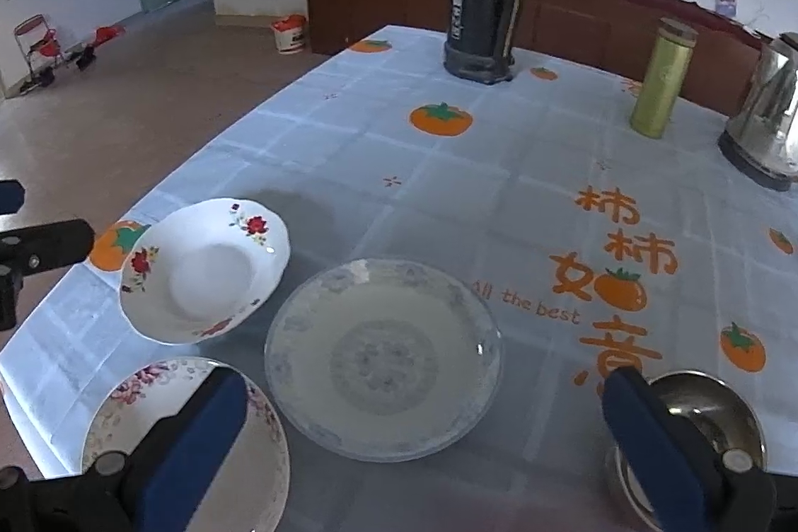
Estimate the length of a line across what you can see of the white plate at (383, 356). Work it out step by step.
Actual size: about 17.6 cm
Edge pixels: (265, 360), (501, 360)
Size in the image = 501 - 265 = 236 px
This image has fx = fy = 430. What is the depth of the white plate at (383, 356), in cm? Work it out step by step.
Distance = focal length * actual size / size in the image = 430 * 17.6 / 236 = 32.1 cm
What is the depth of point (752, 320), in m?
0.365
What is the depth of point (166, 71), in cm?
281.5
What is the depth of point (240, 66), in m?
2.775
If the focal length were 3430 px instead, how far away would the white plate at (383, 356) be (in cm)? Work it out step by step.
Distance = focal length * actual size / size in the image = 3430 * 17.6 / 236 = 255.8 cm
